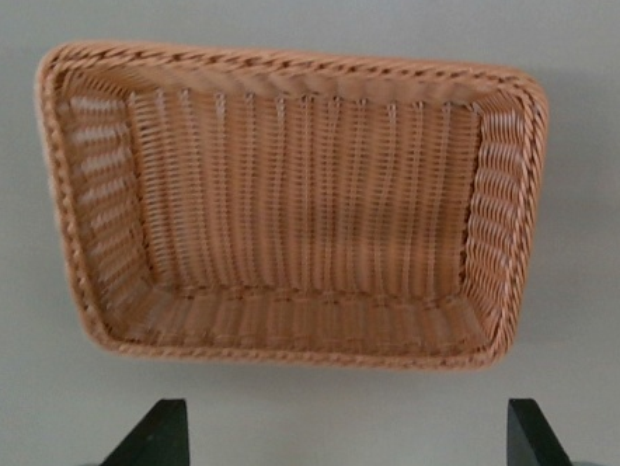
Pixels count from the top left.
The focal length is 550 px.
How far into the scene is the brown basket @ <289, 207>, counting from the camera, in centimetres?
Roughly 45.1 centimetres.
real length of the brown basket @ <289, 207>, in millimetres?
344 millimetres, roughly.
